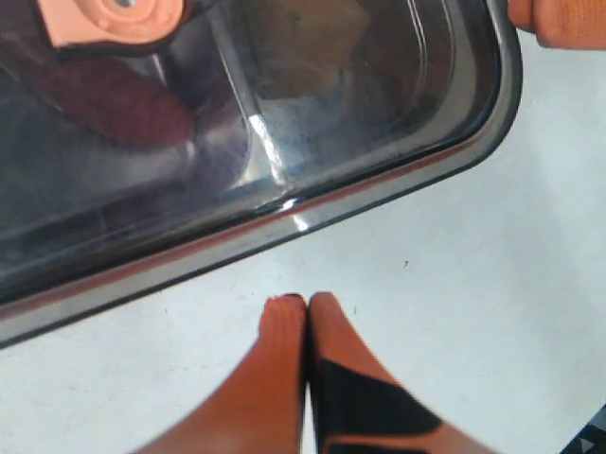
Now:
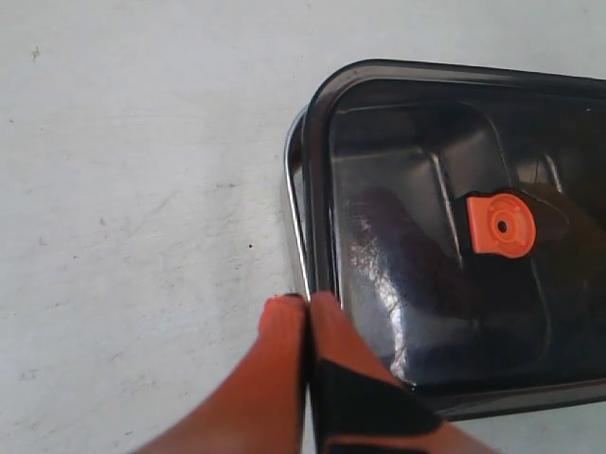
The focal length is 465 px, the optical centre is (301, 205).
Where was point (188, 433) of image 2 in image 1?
on the gripper
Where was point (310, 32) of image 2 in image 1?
out of view
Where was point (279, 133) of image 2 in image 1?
out of view
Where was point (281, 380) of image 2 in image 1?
on the gripper
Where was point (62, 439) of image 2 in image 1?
out of view
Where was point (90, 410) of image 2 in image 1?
out of view
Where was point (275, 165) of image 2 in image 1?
out of view
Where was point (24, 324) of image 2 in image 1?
out of view
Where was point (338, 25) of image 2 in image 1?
out of view
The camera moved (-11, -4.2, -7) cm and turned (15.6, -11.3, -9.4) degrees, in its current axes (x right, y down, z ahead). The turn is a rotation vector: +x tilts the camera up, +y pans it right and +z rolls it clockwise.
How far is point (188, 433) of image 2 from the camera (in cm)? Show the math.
In image 1: it moves with the camera, so can't triangulate
Depth ≈ 6.2 cm
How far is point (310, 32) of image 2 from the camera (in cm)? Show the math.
In image 1: out of view, so can't triangulate
Depth ≈ 29.6 cm
